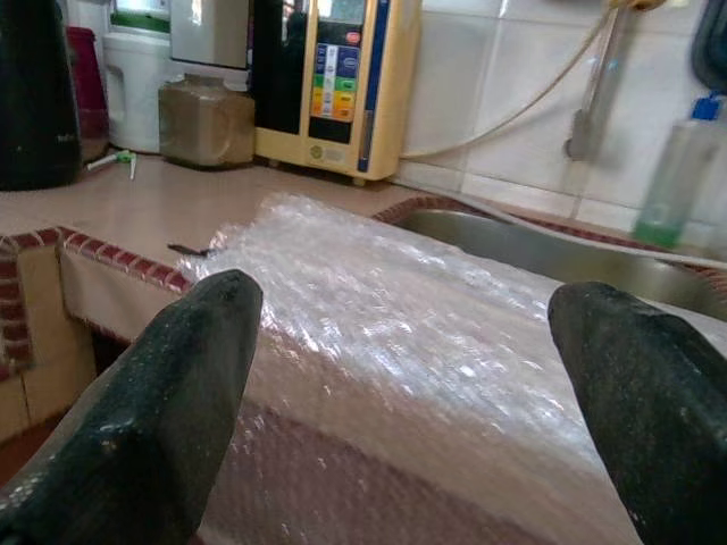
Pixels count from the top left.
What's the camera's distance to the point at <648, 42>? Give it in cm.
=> About 64.1 centimeters from the camera.
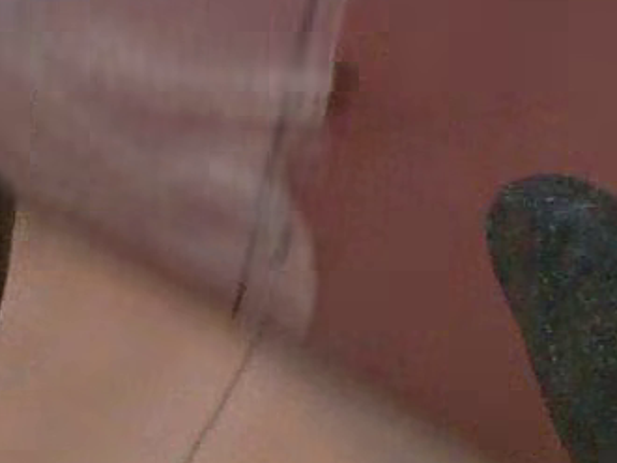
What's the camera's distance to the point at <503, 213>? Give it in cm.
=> About 10.5 centimeters from the camera.
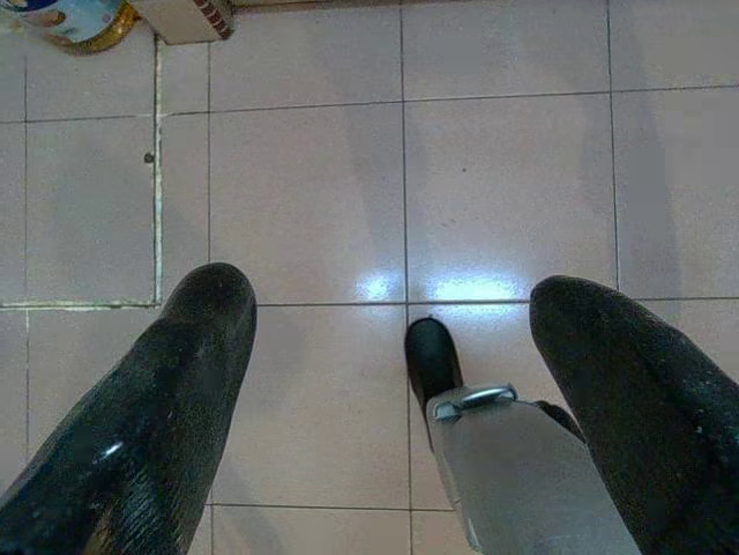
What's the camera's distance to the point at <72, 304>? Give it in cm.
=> About 69.1 centimeters from the camera.
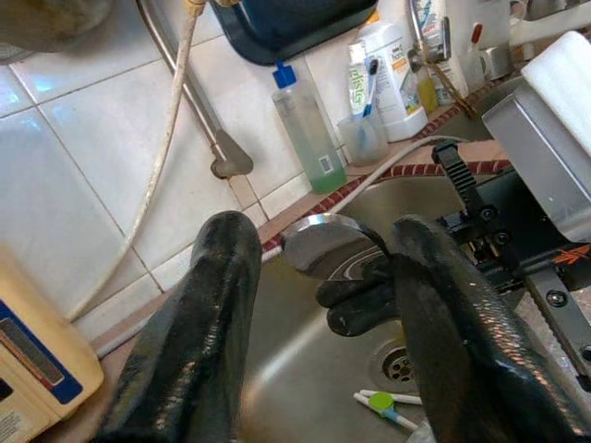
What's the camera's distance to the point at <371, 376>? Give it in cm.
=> About 43.3 centimeters from the camera.
